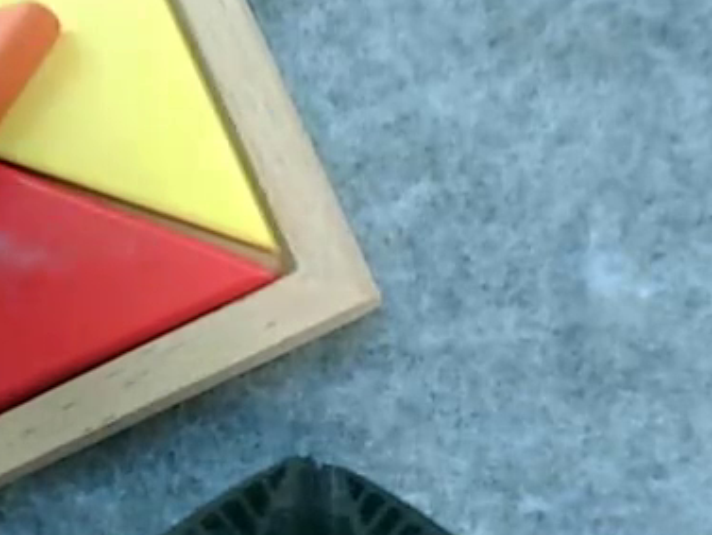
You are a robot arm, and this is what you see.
[request] Along the viewing direction, how far away is the grey carpet at pixel x=654, y=208?
A) 13.4 centimeters
B) 26.8 centimeters
[reply] A) 13.4 centimeters
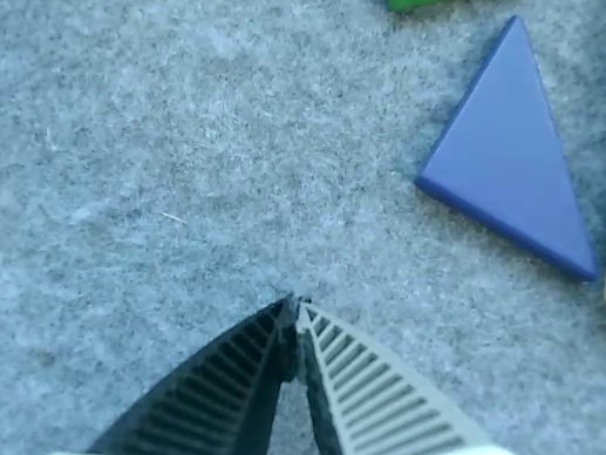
[request] Along the viewing direction, how far away is the purple triangle at pixel x=511, y=151?
A) 12.0 centimeters
B) 7.1 centimeters
C) 4.2 centimeters
D) 20.4 centimeters
[reply] A) 12.0 centimeters
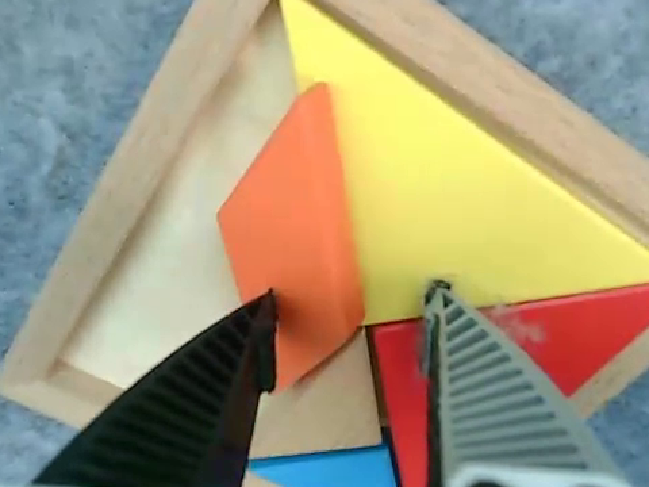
[request] Along the viewing direction, how far away is the square wooden tray at pixel x=161, y=127?
A) 1.3 centimeters
B) 10.6 centimeters
C) 2.6 centimeters
D) 5.2 centimeters
[reply] B) 10.6 centimeters
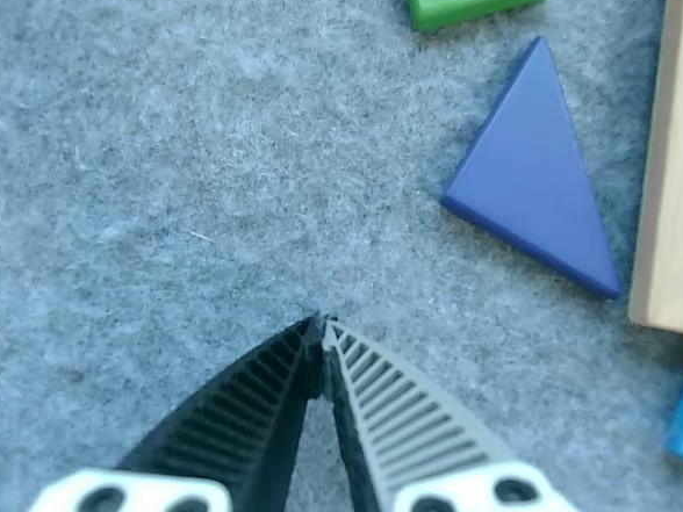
[request] Along the viewing direction, how far away is the fuzzy grey bench at pixel x=149, y=148?
A) 3.5 centimeters
B) 13.6 centimeters
C) 1.8 centimeters
D) 6.9 centimeters
[reply] B) 13.6 centimeters
